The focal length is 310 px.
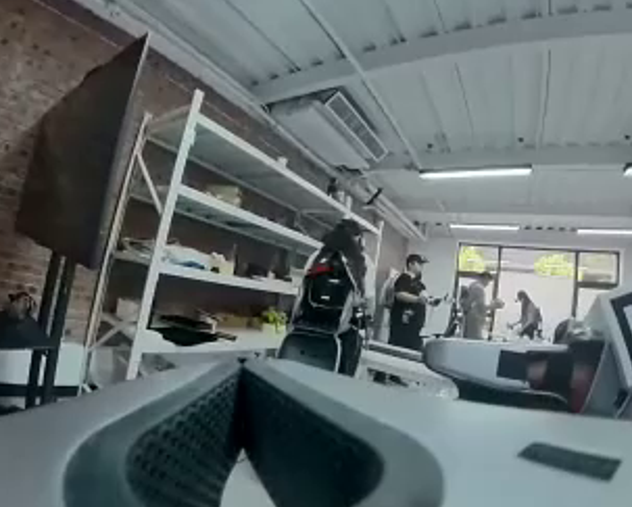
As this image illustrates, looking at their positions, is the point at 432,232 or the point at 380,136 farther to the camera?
the point at 432,232

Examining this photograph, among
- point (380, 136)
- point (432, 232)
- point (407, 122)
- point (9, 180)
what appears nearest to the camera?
point (9, 180)

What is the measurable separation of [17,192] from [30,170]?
0.563 ft

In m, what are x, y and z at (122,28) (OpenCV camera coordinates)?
(-1.260, -1.547, 1.531)

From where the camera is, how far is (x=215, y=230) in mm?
2499

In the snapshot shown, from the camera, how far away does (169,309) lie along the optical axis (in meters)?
2.12

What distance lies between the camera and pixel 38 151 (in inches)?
44.85

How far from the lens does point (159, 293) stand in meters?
2.04

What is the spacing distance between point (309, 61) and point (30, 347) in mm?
2703

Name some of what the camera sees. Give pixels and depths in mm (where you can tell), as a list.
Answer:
- white shelf rack (203, 245)
- screen (84, 153): 771 mm

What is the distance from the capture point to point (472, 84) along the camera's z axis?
2.40 m

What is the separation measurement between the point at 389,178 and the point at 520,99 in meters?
2.24

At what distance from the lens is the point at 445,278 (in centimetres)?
626.6

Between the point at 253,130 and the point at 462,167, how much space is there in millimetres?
2203

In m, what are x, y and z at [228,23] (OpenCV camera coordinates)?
(-0.590, -1.750, 1.946)

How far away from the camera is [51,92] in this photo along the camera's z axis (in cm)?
124.9

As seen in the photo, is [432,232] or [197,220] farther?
[432,232]

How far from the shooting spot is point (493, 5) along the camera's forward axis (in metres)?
1.58
